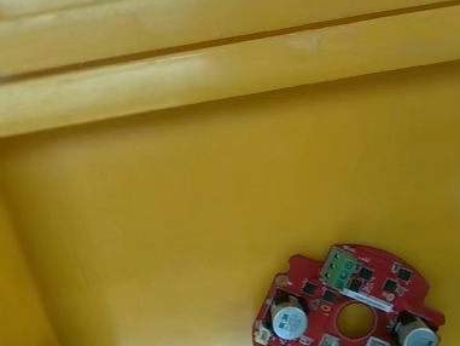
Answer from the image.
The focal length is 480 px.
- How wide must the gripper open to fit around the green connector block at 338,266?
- 0.5 inches
